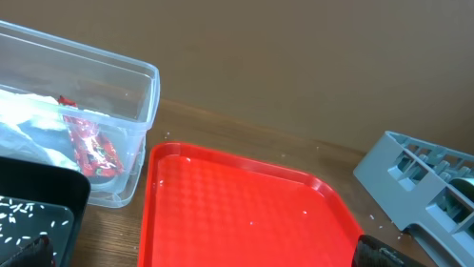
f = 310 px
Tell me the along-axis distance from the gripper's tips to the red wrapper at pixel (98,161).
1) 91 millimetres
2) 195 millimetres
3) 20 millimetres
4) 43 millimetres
2) 195 millimetres

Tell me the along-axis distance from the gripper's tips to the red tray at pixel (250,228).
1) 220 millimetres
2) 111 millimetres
1) 220 millimetres

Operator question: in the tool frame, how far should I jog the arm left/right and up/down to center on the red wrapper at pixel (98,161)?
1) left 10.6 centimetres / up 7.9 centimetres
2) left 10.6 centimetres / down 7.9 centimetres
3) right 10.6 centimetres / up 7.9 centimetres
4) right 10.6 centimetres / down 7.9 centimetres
2) left 10.6 centimetres / down 7.9 centimetres

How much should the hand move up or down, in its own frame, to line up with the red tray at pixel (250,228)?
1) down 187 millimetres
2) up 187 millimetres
1) down 187 millimetres

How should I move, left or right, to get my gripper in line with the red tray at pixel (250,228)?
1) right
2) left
1) right

